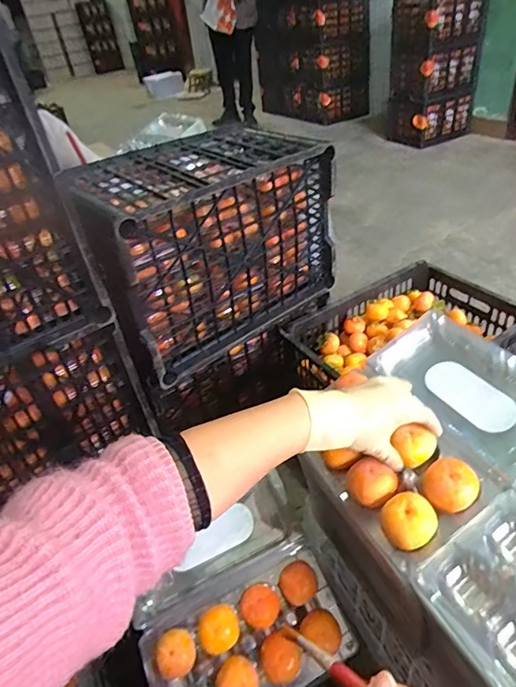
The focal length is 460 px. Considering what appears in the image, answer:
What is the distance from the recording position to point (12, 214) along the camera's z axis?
2.294 ft

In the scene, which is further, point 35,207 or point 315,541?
point 315,541

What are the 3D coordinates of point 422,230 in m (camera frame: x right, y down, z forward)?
(0.798, -0.549, 2.147)

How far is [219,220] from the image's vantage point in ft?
2.75

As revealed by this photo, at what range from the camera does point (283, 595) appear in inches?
26.01

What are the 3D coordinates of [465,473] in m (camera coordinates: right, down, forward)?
(0.225, 0.140, 0.493)

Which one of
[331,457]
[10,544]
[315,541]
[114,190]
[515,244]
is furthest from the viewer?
[515,244]

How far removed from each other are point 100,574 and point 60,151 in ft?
4.50

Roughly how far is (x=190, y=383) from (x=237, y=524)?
0.41m

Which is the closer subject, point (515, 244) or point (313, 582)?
point (313, 582)

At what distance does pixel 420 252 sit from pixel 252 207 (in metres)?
1.32

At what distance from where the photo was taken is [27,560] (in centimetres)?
26.0

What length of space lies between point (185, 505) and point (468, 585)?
0.31m

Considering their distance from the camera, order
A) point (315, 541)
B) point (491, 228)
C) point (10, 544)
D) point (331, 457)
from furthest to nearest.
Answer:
point (491, 228)
point (315, 541)
point (331, 457)
point (10, 544)

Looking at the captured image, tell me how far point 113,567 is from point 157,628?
448 millimetres

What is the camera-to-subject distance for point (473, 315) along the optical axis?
3.912 ft

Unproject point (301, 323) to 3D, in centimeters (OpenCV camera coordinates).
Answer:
(10.8, -5.1, 113.2)

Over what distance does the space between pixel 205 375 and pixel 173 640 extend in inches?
21.74

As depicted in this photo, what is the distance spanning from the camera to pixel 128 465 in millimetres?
343

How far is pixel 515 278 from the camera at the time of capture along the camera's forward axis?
1769 mm

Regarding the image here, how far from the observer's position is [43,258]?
744 mm

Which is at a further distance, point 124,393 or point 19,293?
point 124,393

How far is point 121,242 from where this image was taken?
69.8 centimetres
